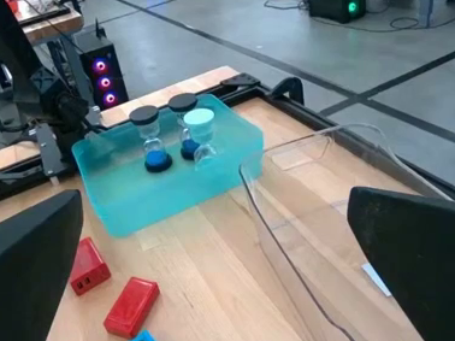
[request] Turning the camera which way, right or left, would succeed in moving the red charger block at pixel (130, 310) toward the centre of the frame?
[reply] left
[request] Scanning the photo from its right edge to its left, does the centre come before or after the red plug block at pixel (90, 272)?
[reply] before
